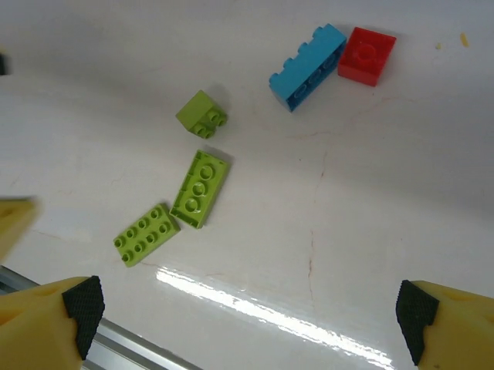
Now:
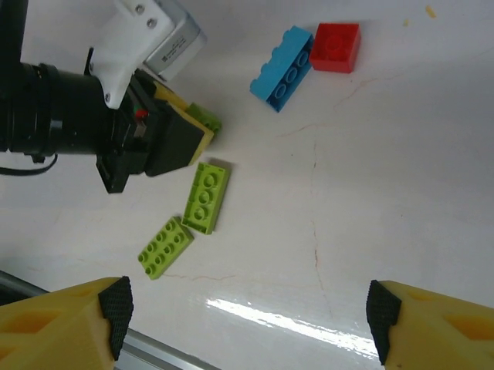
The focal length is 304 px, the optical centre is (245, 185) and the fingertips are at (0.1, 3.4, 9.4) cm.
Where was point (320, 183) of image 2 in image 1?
[325, 194]
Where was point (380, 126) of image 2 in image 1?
[395, 147]
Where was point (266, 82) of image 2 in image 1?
[288, 79]
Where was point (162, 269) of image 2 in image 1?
[141, 257]
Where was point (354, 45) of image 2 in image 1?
[387, 59]
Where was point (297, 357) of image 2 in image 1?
[278, 361]
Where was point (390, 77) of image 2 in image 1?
[414, 99]
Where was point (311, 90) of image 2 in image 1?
[330, 96]
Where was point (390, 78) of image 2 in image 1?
[414, 99]
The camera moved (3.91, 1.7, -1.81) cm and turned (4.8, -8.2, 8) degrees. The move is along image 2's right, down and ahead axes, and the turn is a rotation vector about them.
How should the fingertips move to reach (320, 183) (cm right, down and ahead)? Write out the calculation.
Match in image 1: (325, 194)
Lens distortion: small
Without the rotation = (325, 194) rotated by (-4.8, 8.2, -8) degrees = (376, 206)
Disparity in x = 376 - 320 = 56 px
Pixels from centre = 376 - 245 = 131 px
Depth = (focal length · move right - pixels from centre · move ahead) / disparity = (304 · 3.91 - 131 · (-1.81)) / 56 = (1188.64 - (-237.11)) / 56 = 1425.75 / 56 = 25.5 cm
Right of the camera = (x - centre x) · depth / focal length = (320 - 245) · 25.5 / 304 = 6.3 cm
Down from the camera = (y - centre y) · depth / focal length = (183 - 185) · 25.5 / 304 = -0.2 cm
Offset = (right, down, depth) - fingertips = (6.3, -0.2, 25.5) - (0.1, 3.4, 9.4) = (6.2, -3.6, 16.1) cm
Would the fingertips close on that exact spot? no
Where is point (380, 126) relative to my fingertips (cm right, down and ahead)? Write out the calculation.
Match in image 1: (395, 147)
Lens distortion: small
Without the rotation = (395, 147) rotated by (-4.8, 8.2, -8) degrees = (446, 145)
Disparity in x = 446 - 380 = 66 px
Pixels from centre = 446 - 245 = 201 px
Depth = (focal length · move right - pixels from centre · move ahead) / disparity = (304 · 3.91 - 201 · (-1.81)) / 66 = (1188.64 - (-363.81)) / 66 = 1552.45 / 66 = 23.5 cm
Right of the camera = (x - centre x) · depth / focal length = (380 - 245) · 23.5 / 304 = 10.4 cm
Down from the camera = (y - centre y) · depth / focal length = (126 - 185) · 23.5 / 304 = -4.6 cm
Offset = (right, down, depth) - fingertips = (10.4, -4.6, 23.5) - (0.1, 3.4, 9.4) = (10.3, -8.0, 14.1) cm
Would the fingertips close on that exact spot? no
